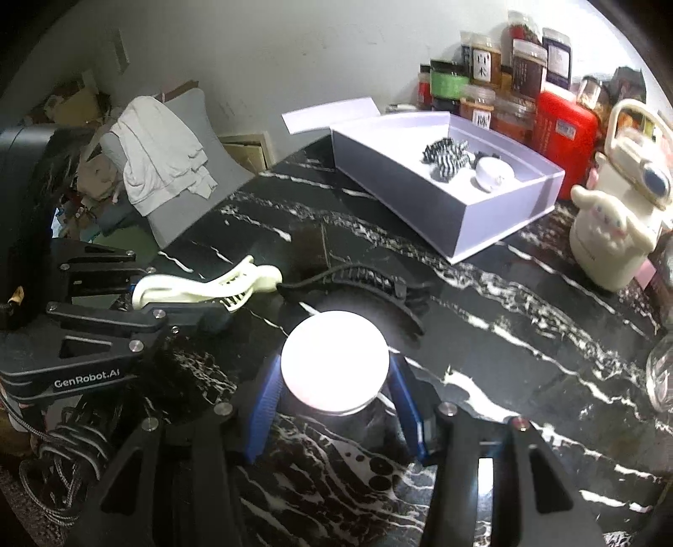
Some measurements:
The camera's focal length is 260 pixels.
### From this vantage point, how far off is the point at (332,457)? Tell me briefly.
In camera coordinates, the point at (332,457) has a depth of 12.6 centimetres.

### Taking depth into account, what's the distance between the white lid seen at (335,364) and the point at (415,401)? Tell me briefly.
Straight-line distance, the white lid seen at (335,364) to the point at (415,401): 4.1 centimetres.

### What's the length of the vector from the point at (270,263) to the point at (372,309)? Tell me briefly.
Measured in 3D, the distance from the point at (270,263) to the point at (372,309) is 10.2 centimetres.

### Does the white lid seen at (335,364) lie beyond 20 centimetres of the camera?
no

### Can you tell if the point at (276,456) is more than 22 centimetres away from the camera?
no

### is the point at (372,309) behind the point at (271,394) depth-wise
yes

### how far between the point at (276,456) and the point at (332,457)
Tell me briefly.
The distance of the point at (276,456) from the point at (332,457) is about 3.3 centimetres.

